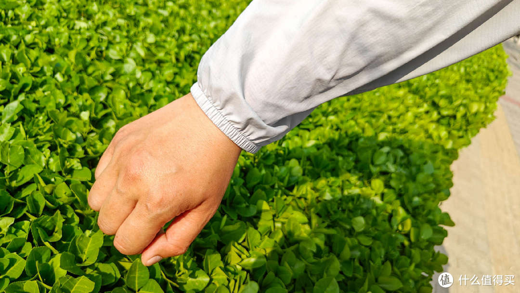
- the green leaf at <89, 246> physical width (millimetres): 23
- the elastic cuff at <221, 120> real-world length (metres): 0.07
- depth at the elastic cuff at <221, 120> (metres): 0.31
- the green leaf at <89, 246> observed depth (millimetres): 354
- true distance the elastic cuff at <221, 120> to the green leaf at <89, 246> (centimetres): 18
